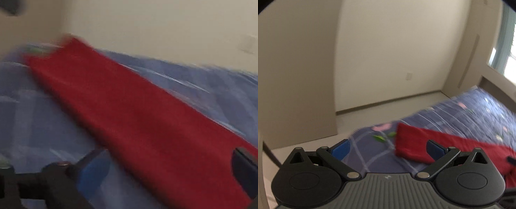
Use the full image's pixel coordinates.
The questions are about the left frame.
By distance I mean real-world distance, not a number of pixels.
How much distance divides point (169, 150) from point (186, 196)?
42 millimetres

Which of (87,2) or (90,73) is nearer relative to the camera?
(90,73)

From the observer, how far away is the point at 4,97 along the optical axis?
22.8 centimetres

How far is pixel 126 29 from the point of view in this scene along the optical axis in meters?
1.091

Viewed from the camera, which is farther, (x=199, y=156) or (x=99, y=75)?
(x=99, y=75)

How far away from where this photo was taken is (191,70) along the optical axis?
348mm

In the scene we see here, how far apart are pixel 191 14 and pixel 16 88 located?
3.240 ft

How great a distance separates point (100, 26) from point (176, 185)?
3.201 ft

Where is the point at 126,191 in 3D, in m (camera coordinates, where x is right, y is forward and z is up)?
(-0.003, 0.181, -0.062)

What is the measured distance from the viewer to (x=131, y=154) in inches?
7.72

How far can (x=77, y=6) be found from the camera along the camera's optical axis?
998mm

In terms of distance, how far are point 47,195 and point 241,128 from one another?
246 millimetres

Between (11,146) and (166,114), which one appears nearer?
(11,146)

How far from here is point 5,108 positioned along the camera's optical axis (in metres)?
0.217

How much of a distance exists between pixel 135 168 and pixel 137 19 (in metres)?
0.966

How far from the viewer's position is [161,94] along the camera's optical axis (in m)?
0.255

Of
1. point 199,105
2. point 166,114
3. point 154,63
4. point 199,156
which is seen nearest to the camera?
point 199,156

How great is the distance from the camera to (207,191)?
0.183 m

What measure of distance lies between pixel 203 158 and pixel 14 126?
156 mm

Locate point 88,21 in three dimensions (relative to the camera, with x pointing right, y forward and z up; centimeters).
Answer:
(-17.4, 104.5, 34.0)

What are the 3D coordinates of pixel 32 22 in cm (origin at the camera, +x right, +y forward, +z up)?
(-34.2, 84.2, 27.6)

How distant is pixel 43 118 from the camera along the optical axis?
21.2 centimetres

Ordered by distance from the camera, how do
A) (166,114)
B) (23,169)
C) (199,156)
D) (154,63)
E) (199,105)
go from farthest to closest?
(154,63)
(199,105)
(166,114)
(199,156)
(23,169)
